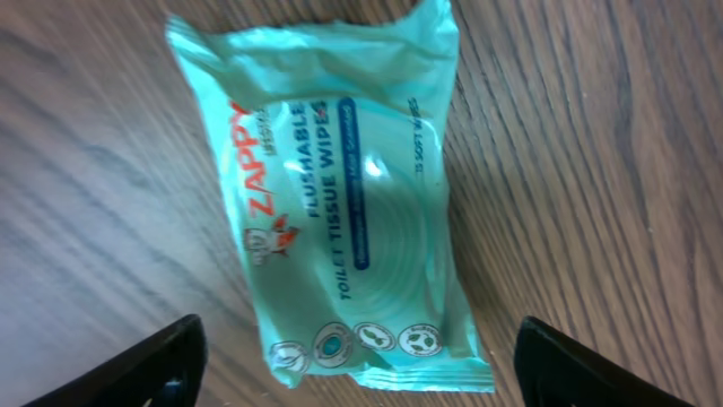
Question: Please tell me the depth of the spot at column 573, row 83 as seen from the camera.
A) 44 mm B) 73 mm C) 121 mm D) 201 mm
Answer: C

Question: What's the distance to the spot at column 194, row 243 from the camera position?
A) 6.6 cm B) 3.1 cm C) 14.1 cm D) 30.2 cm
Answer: C

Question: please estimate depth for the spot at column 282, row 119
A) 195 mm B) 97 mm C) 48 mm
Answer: B

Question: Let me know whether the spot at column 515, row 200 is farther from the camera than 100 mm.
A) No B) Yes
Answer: B

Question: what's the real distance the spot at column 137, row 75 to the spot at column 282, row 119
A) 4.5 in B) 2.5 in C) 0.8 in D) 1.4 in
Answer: B

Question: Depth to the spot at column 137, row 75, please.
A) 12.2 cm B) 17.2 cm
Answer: A

